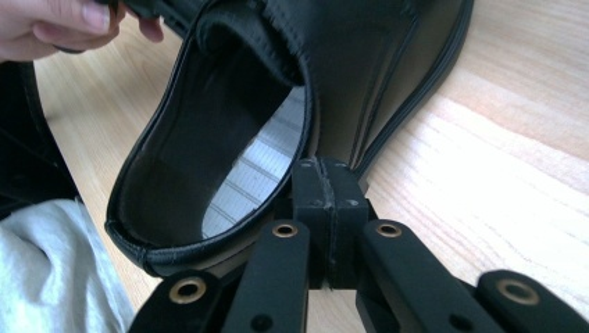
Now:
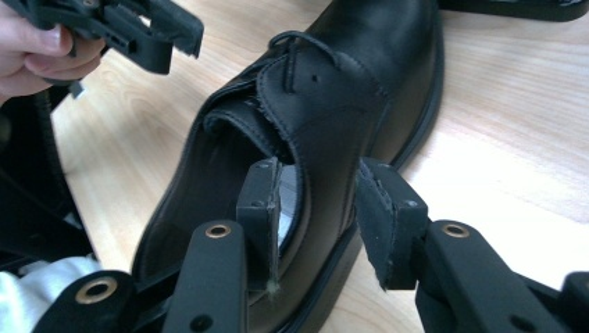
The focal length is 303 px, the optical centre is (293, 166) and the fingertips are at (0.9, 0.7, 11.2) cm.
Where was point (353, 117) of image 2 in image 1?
[374, 36]
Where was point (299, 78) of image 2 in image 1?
out of view
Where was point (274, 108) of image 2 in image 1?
[283, 11]
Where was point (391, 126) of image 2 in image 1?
[412, 55]
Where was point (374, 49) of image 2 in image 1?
out of view
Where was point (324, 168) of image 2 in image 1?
[337, 93]
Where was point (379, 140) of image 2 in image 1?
[399, 70]
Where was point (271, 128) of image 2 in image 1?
[278, 38]
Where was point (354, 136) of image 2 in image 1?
[373, 60]
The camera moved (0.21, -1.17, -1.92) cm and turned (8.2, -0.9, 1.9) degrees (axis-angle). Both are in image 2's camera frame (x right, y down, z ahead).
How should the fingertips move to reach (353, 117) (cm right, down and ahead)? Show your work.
Match in image 1: (374, 36)
Lens distortion: small
Without the rotation = (374, 36) rotated by (-8.2, 0.9, -1.9) degrees = (372, 82)
Shift in y = 82 - 117 = -35 px
Pixels from centre = 82 - 166 = -84 px
Depth = (focal length * move down - pixels from centre * move ahead) / shift = (303 * (-1.17) - (-84) * (-1.92)) / (-35) = (-354.51 - 161.28) / (-35) = -515.79 / (-35) = 14.7 cm
Right of the camera = (x - centre x) * depth / focal length = (353 - 293) * 14.7 / 303 = 2.9 cm
Down from the camera = (y - centre y) * depth / focal length = (117 - 166) * 14.7 / 303 = -2.4 cm
Offset = (right, down, depth) - fingertips = (2.9, -2.4, 14.7) - (0.9, 0.7, 11.2) = (2.0, -3.1, 3.5) cm
Between the fingers? no
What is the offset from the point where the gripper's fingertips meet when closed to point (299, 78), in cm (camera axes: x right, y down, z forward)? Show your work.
Match in image 1: out of view, so can't triangulate
Depth by eye ~ 14.4 cm
Right of the camera = (x - centre x) * depth / focal length = (299 - 293) * 14.4 / 303 = 0.3 cm
Down from the camera = (y - centre y) * depth / focal length = (78 - 166) * 14.4 / 303 = -4.2 cm
Offset = (right, down, depth) - fingertips = (0.3, -4.2, 14.4) - (0.9, 0.7, 11.2) = (-0.6, -4.9, 3.2) cm
Between the fingers? no
